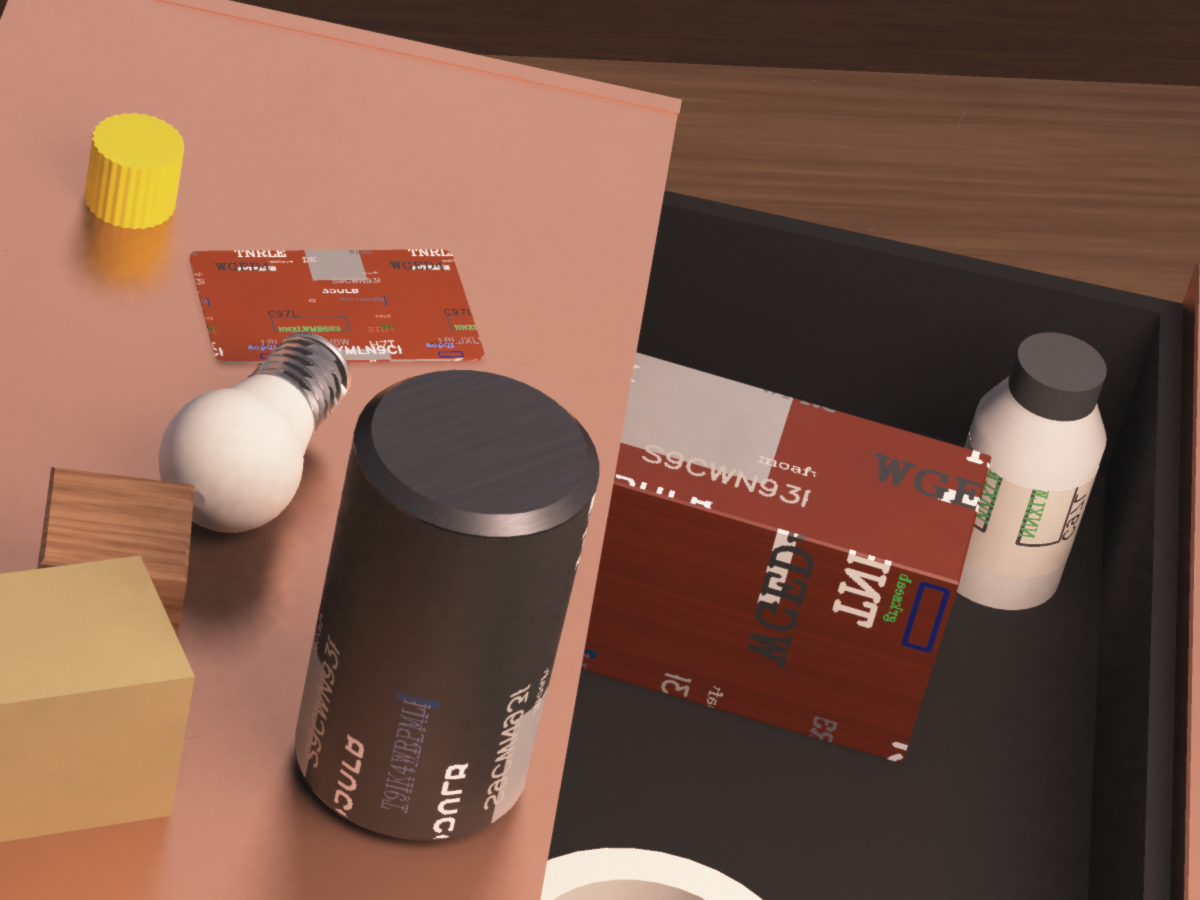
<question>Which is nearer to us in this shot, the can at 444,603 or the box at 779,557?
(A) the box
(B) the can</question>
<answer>B</answer>
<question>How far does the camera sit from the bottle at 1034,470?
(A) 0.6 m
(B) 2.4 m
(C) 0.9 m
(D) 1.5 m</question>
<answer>D</answer>
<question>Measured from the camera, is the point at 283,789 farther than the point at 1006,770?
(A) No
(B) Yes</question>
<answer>A</answer>
